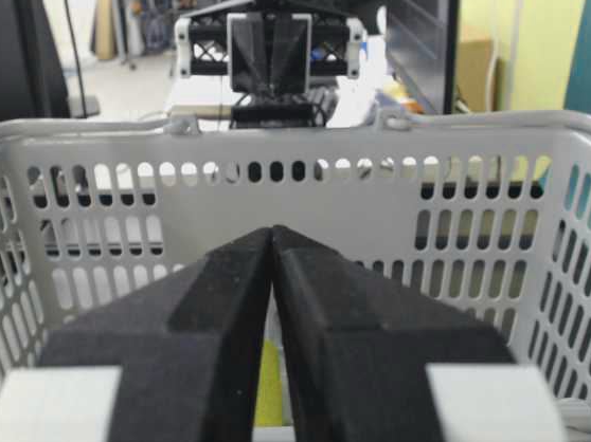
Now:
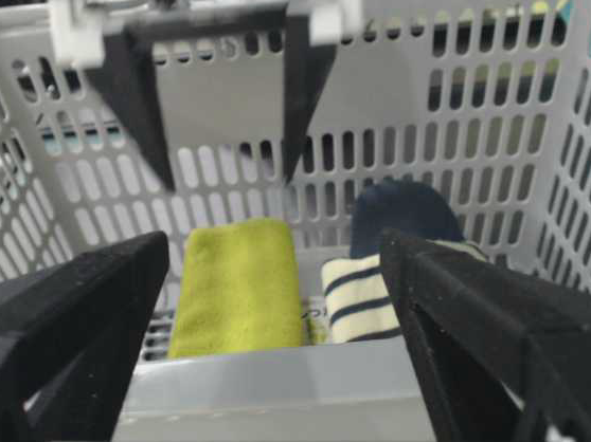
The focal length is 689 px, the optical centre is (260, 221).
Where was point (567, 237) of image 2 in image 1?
[547, 382]
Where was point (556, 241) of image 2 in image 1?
hidden
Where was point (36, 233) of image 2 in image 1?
[25, 335]
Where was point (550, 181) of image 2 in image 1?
[530, 325]
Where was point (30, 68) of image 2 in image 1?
[44, 175]
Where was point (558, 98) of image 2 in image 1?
[538, 247]
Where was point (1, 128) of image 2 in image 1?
[8, 228]
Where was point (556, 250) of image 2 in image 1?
hidden
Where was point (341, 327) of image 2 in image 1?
out of view
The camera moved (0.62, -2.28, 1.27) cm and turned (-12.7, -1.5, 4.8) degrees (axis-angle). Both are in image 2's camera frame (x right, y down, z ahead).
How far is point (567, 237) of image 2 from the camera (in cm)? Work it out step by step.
Same point in image 1: (547, 382)
Lens distortion: small
Corrected for the turn = (547, 382) rotated by (12.7, 1.5, -4.8) degrees = (568, 203)
Shift in y = 203 - 237 = -34 px
Pixels from centre = 203 - 221 = -18 px
Depth = (focal length × move down - pixels from centre × move ahead) / shift = (689 × (-2.28) - (-18) × 1.27) / (-34) = (-1570.92 - (-22.86)) / (-34) = -1548.06 / (-34) = 45.5 cm
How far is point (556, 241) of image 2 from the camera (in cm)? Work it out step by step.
Same point in image 1: hidden, so can't triangulate
Depth ≈ 46.7 cm
